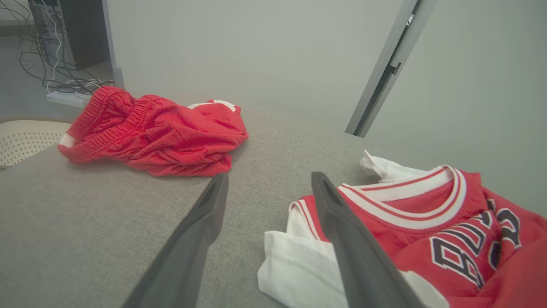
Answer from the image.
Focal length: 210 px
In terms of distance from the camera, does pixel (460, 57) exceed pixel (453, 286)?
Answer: Yes.
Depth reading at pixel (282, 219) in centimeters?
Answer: About 21.9 centimeters.
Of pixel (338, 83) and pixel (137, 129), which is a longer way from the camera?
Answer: Pixel (338, 83).
